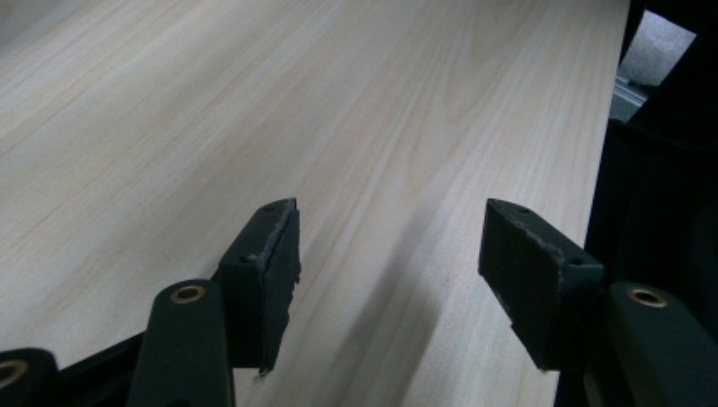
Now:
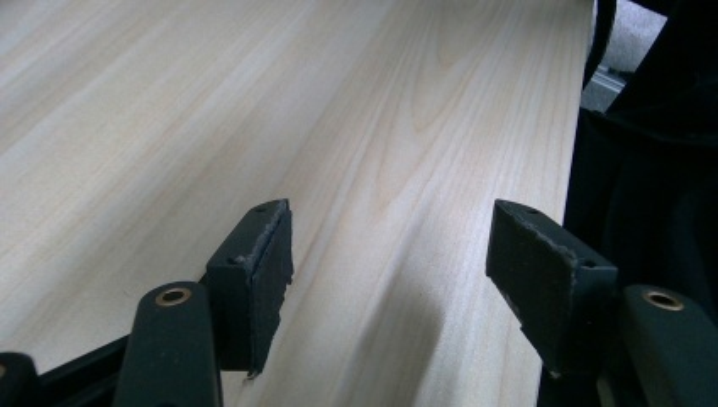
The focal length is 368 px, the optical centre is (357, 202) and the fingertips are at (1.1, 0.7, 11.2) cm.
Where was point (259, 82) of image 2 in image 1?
[299, 65]
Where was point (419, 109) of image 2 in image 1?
[452, 101]
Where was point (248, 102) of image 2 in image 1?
[287, 84]
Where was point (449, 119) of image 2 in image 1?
[481, 113]
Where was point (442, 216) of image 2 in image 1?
[471, 206]
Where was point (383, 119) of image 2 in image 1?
[417, 109]
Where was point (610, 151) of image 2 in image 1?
[634, 158]
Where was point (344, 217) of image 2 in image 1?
[375, 201]
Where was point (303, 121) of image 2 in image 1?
[340, 105]
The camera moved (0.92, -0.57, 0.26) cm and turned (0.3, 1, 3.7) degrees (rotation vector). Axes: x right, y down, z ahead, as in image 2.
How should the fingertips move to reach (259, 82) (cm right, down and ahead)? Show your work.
In image 1: (299, 65)
Lens distortion: small
With the camera's turn undone = (299, 65) rotated by (-0.3, -1, -3.7) degrees = (284, 71)
Parallax in x = 284 - 259 = 25 px
Pixels from centre = 284 - 357 = -73 px
Depth = (focal length * move right - pixels from centre * move ahead) / parallax = (368 * 0.92 - (-73) * 0.26) / 25 = (338.56 - (-18.98)) / 25 = 357.54 / 25 = 14.3 cm
Right of the camera = (x - centre x) * depth / focal length = (259 - 357) * 14.3 / 368 = -3.8 cm
Down from the camera = (y - centre y) * depth / focal length = (82 - 202) * 14.3 / 368 = -4.7 cm
Offset = (right, down, depth) - fingertips = (-3.8, -4.7, 14.3) - (1.1, 0.7, 11.2) = (-4.9, -5.4, 3.1) cm
Between the fingers? no
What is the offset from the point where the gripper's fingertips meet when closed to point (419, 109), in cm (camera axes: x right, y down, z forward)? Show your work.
In image 1: (452, 101)
Lens distortion: small
With the camera's turn undone = (452, 101) rotated by (-0.3, -1, -3.7) degrees = (438, 98)
Parallax in x = 438 - 419 = 19 px
Pixels from centre = 438 - 357 = 81 px
Depth = (focal length * move right - pixels from centre * move ahead) / parallax = (368 * 0.92 - 81 * 0.26) / 19 = (338.56 - 21.06) / 19 = 317.5 / 19 = 16.7 cm
Right of the camera = (x - centre x) * depth / focal length = (419 - 357) * 16.7 / 368 = 2.8 cm
Down from the camera = (y - centre y) * depth / focal length = (109 - 202) * 16.7 / 368 = -4.2 cm
Offset = (right, down, depth) - fingertips = (2.8, -4.2, 16.7) - (1.1, 0.7, 11.2) = (1.7, -4.9, 5.5) cm
Between the fingers? no
